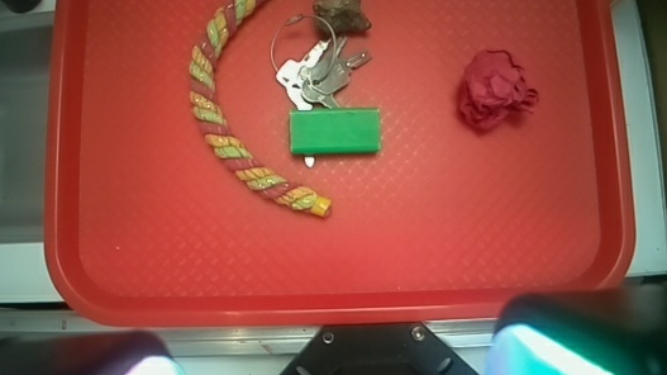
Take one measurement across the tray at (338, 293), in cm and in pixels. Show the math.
True span ~ 41.4 cm
Opposite edges: (50, 122), (621, 107)
Span in pixels = sqrt((621 - 50)**2 + (122 - 107)**2) = 571 px
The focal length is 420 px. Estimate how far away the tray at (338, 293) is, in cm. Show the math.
Distance = focal length * true span / span in pixels = 420 * 41.4 / 571 = 30.5 cm
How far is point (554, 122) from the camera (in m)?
0.306
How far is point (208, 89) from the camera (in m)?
0.290
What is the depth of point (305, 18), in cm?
31.0
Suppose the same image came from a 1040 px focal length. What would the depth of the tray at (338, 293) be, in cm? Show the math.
Distance = focal length * true span / span in pixels = 1040 * 41.4 / 571 = 75.4 cm
